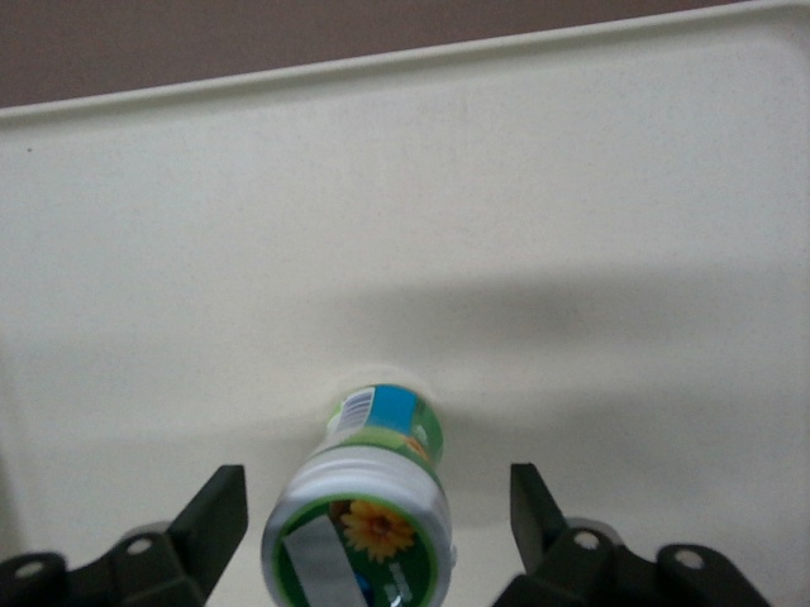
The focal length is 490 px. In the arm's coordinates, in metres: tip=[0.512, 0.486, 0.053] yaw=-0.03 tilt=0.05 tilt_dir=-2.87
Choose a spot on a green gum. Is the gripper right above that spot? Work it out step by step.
Green gum: pixel (366, 507)
Going straight down, the gripper lands at: (380, 471)
Offset right in the picture ≈ 0.000 m
Offset up in the picture ≈ 0.006 m (as if seen from straight overhead; perspective puts the point's pixel below the landing spot)
Picture right, in the arm's axes = (cos(yaw), sin(yaw)) = (cos(-0.03), sin(-0.03)) = (1.000, -0.030)
Picture up, in the arm's axes = (-sin(yaw), cos(yaw)) = (0.030, 1.000)
Move = offset right × picture right + offset up × picture up = 0.000 × (1.000, -0.030) + 0.006 × (0.030, 1.000) = (0.000, 0.006) m
Goal = tip + move = (0.512, 0.486) + (0.000, 0.006) = (0.512, 0.492) m
Length of the move = √(0.000² + 0.006²) = 0.006 m
Lined up (within 0.02 m)? 0.006 < 0.02, so yes
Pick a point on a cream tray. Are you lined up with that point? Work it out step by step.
Cream tray: pixel (570, 190)
Going straight down, the gripper lands at: (380, 471)
Offset right in the picture ≈ 0.071 m
Offset up in the picture ≈ 0.090 m
Picture right, in the arm's axes = (cos(yaw), sin(yaw)) = (cos(-0.03), sin(-0.03)) = (1.000, -0.030)
Picture up, in the arm's axes = (-sin(yaw), cos(yaw)) = (0.030, 1.000)
Move = offset right × picture right + offset up × picture up = 0.071 × (1.000, -0.030) + 0.090 × (0.030, 1.000) = (0.074, 0.088) m
Goal = tip + move = (0.512, 0.486) + (0.074, 0.088) = (0.586, 0.574) m
Length of the move = √(0.074² + 0.088²) = 0.115 m
Lined up (within 0.02 m)? 0.115 ≥ 0.02, so no
